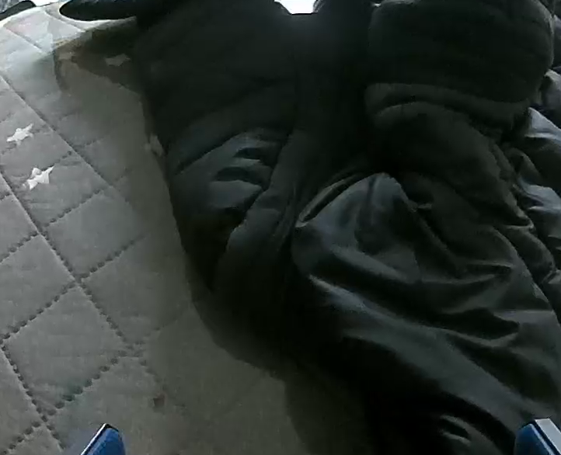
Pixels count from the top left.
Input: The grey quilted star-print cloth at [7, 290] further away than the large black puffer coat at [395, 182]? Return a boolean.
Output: true
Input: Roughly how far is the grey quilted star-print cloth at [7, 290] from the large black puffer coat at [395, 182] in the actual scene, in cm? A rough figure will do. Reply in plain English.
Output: Going straight from the grey quilted star-print cloth at [7, 290] to the large black puffer coat at [395, 182] covers 23 cm.
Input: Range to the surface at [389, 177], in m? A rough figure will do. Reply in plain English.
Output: In this image, the depth of the surface at [389, 177] is roughly 0.20 m.
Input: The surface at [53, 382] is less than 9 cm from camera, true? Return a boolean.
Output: false
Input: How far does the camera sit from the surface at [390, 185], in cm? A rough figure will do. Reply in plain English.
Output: From the viewpoint of this photo, the surface at [390, 185] is 19 cm away.
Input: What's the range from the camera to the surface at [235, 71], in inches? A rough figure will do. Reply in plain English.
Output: The surface at [235, 71] sits 12 in from the camera.
